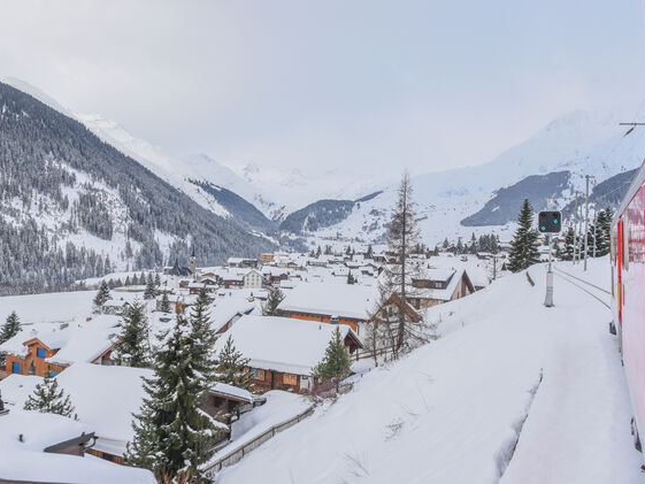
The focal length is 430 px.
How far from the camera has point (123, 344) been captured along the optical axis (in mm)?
34757

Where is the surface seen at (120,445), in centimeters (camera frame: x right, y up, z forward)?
(-1049, -1055, 2212)

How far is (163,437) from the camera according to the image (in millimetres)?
17777

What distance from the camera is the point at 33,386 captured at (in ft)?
109

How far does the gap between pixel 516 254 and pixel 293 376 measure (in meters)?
41.0

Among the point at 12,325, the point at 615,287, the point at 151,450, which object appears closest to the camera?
the point at 615,287

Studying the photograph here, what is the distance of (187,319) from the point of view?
2053 cm

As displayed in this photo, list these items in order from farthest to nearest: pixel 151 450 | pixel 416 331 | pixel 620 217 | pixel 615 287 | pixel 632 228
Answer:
pixel 416 331 → pixel 151 450 → pixel 615 287 → pixel 620 217 → pixel 632 228

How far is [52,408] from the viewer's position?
22.9 meters

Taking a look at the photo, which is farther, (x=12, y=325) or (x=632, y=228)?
(x=12, y=325)

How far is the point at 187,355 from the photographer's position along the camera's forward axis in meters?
18.4

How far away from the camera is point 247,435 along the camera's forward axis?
22.3 m

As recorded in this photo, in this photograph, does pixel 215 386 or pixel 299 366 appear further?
pixel 299 366

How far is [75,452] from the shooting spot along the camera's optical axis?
14.7m

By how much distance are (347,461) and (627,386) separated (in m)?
5.62

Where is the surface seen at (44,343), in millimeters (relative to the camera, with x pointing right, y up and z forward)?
(-32297, -11738, 49290)

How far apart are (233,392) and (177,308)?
20.9 ft

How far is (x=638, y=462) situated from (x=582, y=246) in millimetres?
71646

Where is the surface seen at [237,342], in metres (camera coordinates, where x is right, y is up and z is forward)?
(-7.13, -8.38, 35.99)

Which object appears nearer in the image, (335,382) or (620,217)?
(620,217)

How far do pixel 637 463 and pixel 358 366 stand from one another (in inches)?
1136

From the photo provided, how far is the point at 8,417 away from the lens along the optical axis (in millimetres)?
12826

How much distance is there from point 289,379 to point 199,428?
50.5 feet
